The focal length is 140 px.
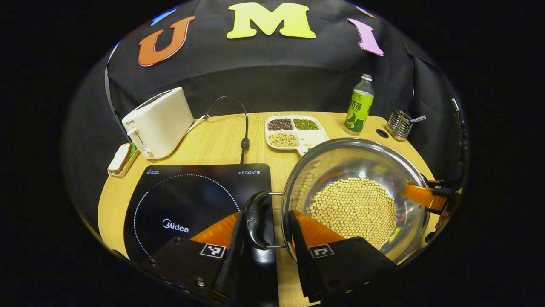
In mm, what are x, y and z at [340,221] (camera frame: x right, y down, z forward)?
(102, 111, 161)

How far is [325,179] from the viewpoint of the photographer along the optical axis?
21.0 cm

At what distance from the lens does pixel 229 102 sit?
486 millimetres

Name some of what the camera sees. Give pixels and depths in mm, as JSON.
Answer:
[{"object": "cooktop", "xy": [191, 200], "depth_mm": 154}]

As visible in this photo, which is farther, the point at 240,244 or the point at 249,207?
the point at 249,207

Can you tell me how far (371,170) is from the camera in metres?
0.206

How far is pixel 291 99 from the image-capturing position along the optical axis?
20.17 inches

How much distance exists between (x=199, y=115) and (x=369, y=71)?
0.786 metres

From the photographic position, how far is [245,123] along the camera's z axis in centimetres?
39.7

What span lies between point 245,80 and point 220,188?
0.455m

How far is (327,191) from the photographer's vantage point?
0.667 feet

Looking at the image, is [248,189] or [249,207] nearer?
[249,207]

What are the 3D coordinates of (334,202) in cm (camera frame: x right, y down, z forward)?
(9.9, 8.5, 18.8)

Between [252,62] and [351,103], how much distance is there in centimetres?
37.6

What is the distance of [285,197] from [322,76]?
1.784ft

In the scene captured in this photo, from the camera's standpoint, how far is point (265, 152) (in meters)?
0.292

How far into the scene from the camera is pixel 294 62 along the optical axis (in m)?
0.395

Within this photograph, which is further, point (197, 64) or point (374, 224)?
point (197, 64)
